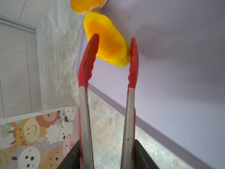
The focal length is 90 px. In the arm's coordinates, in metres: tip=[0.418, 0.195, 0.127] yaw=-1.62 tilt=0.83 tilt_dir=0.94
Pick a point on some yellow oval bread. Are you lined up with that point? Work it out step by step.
Yellow oval bread: at (108, 43)
Going straight down, the gripper lands at: (144, 119)
Error right in the picture ≈ -0.044 m
Error up in the picture ≈ 0.122 m
Picture right, in the arm's axes = (cos(yaw), sin(yaw)) = (cos(-1.62), sin(-1.62)) = (-0.049, -0.999)
Picture up, in the arm's axes = (-sin(yaw), cos(yaw)) = (0.999, -0.049)
Move = error right · picture right + error up · picture up = -0.044 · (-0.049, -0.999) + 0.122 · (0.999, -0.049) = (0.124, 0.038) m
Goal = tip + move = (0.418, 0.195) + (0.124, 0.038) = (0.542, 0.233) m
Length of the move = √(0.124² + 0.038²) = 0.130 m
Lined up (within 0.02 m)? 0.130 ≥ 0.02, so no
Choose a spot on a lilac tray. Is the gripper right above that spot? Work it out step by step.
Lilac tray: at (181, 73)
Going straight down, the gripper lands at: (144, 119)
Error right in the picture ≈ 0.052 m
Error up in the picture ≈ 0.072 m
Picture right, in the arm's axes = (cos(yaw), sin(yaw)) = (cos(-1.62), sin(-1.62)) = (-0.049, -0.999)
Picture up, in the arm's axes = (-sin(yaw), cos(yaw)) = (0.999, -0.049)
Move = error right · picture right + error up · picture up = 0.052 · (-0.049, -0.999) + 0.072 · (0.999, -0.049) = (0.069, -0.055) m
Goal = tip + move = (0.418, 0.195) + (0.069, -0.055) = (0.487, 0.140) m
Length of the move = √(0.069² + (-0.055)²) = 0.088 m
Lined up (within 0.02 m)? 0.088 ≥ 0.02, so no
